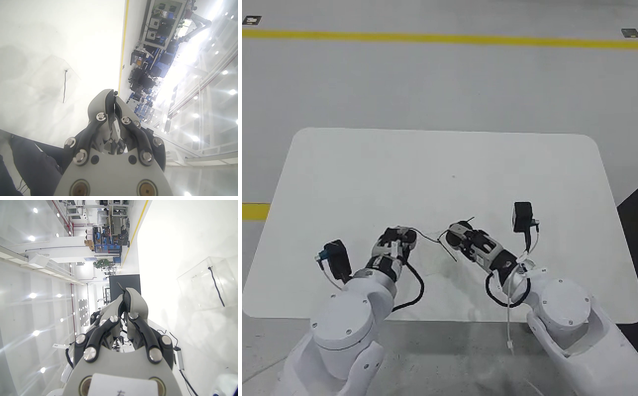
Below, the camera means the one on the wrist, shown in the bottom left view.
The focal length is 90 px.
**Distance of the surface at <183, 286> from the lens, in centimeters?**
26.9

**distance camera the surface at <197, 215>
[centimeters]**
20.0

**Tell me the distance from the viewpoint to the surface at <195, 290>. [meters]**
0.230

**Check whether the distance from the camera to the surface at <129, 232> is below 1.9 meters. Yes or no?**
No

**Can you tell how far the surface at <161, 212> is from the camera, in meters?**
0.340

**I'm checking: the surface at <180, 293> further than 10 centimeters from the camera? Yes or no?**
Yes

